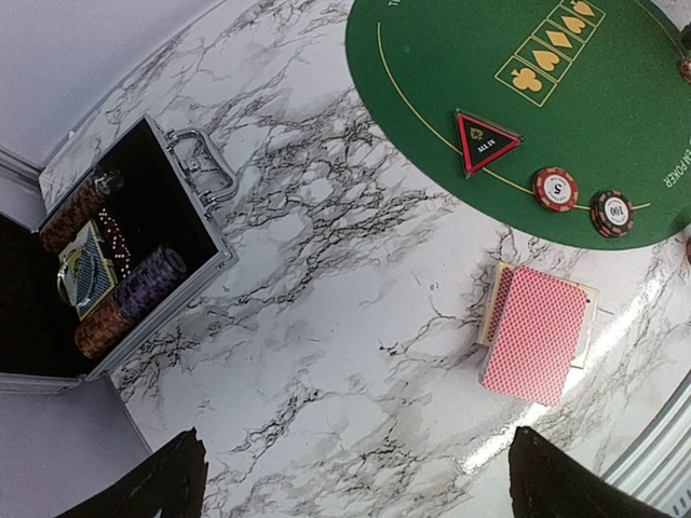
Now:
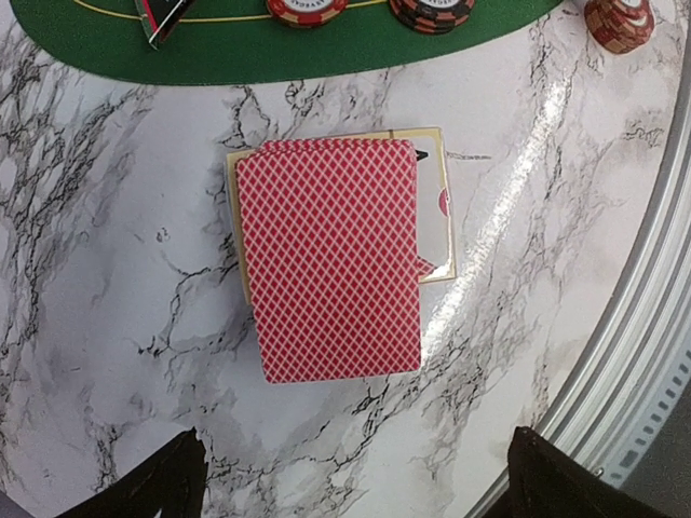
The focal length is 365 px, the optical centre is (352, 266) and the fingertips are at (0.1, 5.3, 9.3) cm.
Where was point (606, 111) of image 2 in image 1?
[681, 305]
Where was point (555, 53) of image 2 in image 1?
[663, 264]
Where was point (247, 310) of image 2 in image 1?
[467, 349]
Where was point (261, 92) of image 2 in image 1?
[517, 235]
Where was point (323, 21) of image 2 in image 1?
[560, 211]
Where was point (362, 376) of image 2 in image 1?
[528, 400]
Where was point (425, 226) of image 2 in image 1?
[581, 337]
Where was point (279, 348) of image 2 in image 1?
[497, 369]
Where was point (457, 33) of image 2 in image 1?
[618, 241]
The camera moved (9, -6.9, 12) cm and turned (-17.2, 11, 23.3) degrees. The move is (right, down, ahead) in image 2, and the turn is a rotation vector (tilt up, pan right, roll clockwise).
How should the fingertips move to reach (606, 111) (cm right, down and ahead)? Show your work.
In image 1: (681, 305)
Lens distortion: too large to triangulate
Depth by eye ≈ 16.2 cm
Right of the camera ≈ 14.7 cm
Down from the camera ≈ -8.9 cm
From the fingertips = (right, down, depth) - fingertips = (14.7, -8.9, 16.2) - (0.1, 5.3, 9.3) = (14.6, -14.2, 6.9) cm
Would closing now pinch that exact spot? no
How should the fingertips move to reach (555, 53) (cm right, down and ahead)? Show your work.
In image 1: (663, 264)
Lens distortion: too large to triangulate
Depth by eye ≈ 15.7 cm
Right of the camera ≈ 11.3 cm
Down from the camera ≈ -11.8 cm
From the fingertips = (right, down, depth) - fingertips = (11.3, -11.8, 15.7) - (0.1, 5.3, 9.3) = (11.2, -17.1, 6.4) cm
Would closing now pinch that exact spot? no
